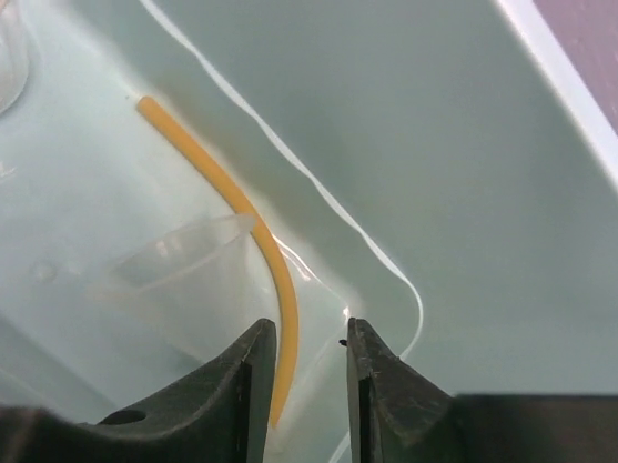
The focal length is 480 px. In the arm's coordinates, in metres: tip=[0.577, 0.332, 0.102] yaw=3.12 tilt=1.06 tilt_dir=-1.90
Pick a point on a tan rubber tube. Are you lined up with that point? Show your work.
Tan rubber tube: pixel (151, 110)
Going straight down, the gripper lands at: (236, 327)
Offset right in the image ≈ -0.039 m
Offset up in the image ≈ 0.089 m
Image right, in the arm's axes = (cos(yaw), sin(yaw)) = (cos(3.12), sin(3.12)) = (-1.000, 0.022)
Image up, in the arm's axes = (-sin(yaw), cos(yaw)) = (-0.022, -1.000)
Move = offset right × image right + offset up × image up = -0.039 × (-1.000, 0.022) + 0.089 × (-0.022, -1.000) = (0.037, -0.090) m
New position = tip + move = (0.577, 0.332) + (0.037, -0.090) = (0.614, 0.242) m
Distance to move = √(0.037² + (-0.090)²) = 0.097 m
Lined up (within 0.02 m)? 0.097 ≥ 0.02, so no
